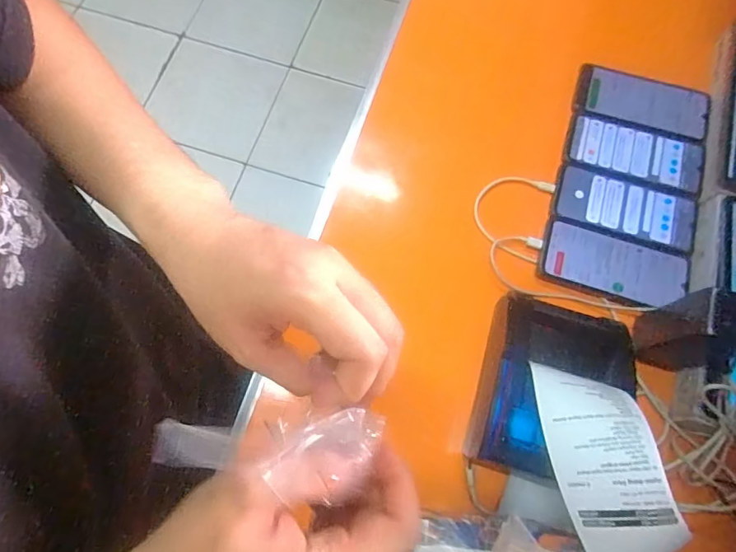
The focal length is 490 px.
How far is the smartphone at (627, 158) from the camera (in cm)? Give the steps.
Edges: (569, 135), (702, 171)
True span parallel to the image plane ≈ 16.6 cm
Span in pixels = √((702 - 569)² + (171 - 135)²) = 138 px
Distance from the camera = focal length · true span / span in pixels = 490 · 16.6 / 138 = 58.9 cm
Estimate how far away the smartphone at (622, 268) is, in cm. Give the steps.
Edges: (542, 246), (686, 288)
True span parallel to the image plane ≈ 16.8 cm
Span in pixels = √((686 - 542)² + (288 - 246)²) = 150 px
Distance from the camera = focal length · true span / span in pixels = 490 · 16.8 / 150 = 54.9 cm
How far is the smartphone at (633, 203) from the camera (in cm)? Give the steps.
Edges: (556, 189), (694, 229)
True span parallel to the image plane ≈ 16.8 cm
Span in pixels = √((694 - 556)² + (229 - 189)²) = 144 px
Distance from the camera = focal length · true span / span in pixels = 490 · 16.8 / 144 = 57.2 cm
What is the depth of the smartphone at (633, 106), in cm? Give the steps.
Edges: (576, 85), (707, 117)
True span parallel to the image plane ≈ 16.8 cm
Span in pixels = √((707 - 576)² + (117 - 85)²) = 135 px
Distance from the camera = focal length · true span / span in pixels = 490 · 16.8 / 135 = 61.0 cm
